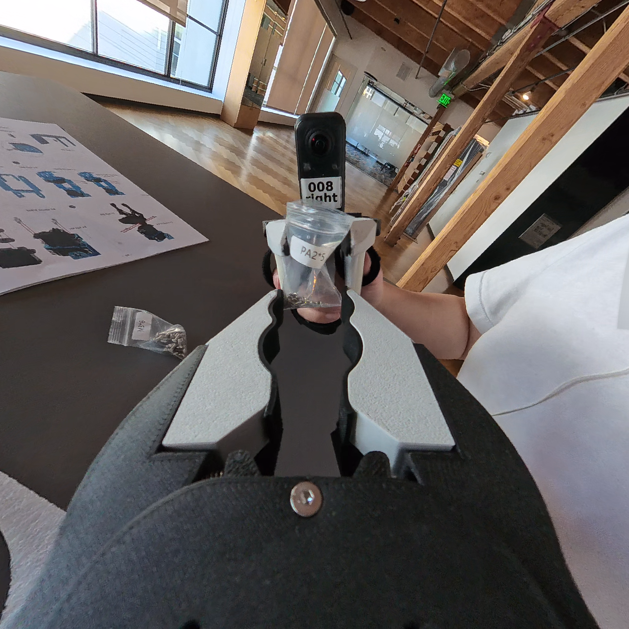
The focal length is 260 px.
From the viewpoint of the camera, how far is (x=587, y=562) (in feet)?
0.48

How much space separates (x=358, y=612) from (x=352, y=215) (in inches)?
9.06

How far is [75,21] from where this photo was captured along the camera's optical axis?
2.83 meters

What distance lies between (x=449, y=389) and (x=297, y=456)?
16.1 cm

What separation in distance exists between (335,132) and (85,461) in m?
0.29

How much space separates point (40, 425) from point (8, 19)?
4.46m

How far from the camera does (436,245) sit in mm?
2242

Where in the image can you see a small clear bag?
(311, 272)

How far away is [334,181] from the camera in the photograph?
0.25 m

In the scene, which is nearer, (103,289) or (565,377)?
(565,377)

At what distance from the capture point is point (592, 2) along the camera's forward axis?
233.0 centimetres

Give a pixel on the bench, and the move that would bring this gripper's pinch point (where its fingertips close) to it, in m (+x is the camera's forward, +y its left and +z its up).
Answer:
[204, 272], offset (0.147, 0.125, 0.034)

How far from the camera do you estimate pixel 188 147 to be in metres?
3.46

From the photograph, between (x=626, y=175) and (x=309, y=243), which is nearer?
(x=309, y=243)

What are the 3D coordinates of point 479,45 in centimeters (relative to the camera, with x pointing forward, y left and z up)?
(472.4, -294.7, 481.7)

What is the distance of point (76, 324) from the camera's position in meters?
0.20

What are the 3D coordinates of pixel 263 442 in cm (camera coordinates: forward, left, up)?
(7.7, 1.5, -3.8)

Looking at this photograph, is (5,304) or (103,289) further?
(103,289)

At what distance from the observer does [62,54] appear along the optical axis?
2823mm
